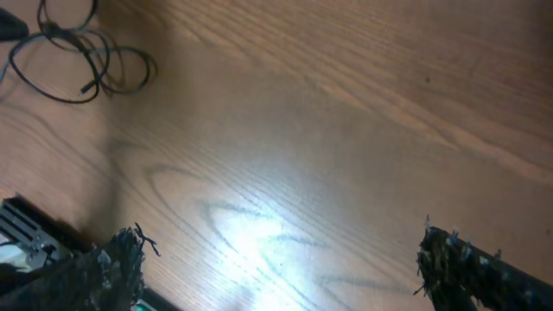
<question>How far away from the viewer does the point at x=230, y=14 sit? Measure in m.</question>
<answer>I'd say 0.402 m.</answer>
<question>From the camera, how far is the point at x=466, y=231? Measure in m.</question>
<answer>About 0.325 m from the camera.</answer>
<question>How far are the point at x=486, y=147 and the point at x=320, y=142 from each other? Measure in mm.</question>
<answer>My estimate is 191 mm.</answer>
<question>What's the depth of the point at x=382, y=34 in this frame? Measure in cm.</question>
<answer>The point at x=382, y=34 sits about 34.9 cm away.</answer>
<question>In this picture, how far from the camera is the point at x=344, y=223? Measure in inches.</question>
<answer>14.2 in from the camera.</answer>
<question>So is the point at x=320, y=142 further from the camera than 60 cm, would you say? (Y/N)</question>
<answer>N</answer>
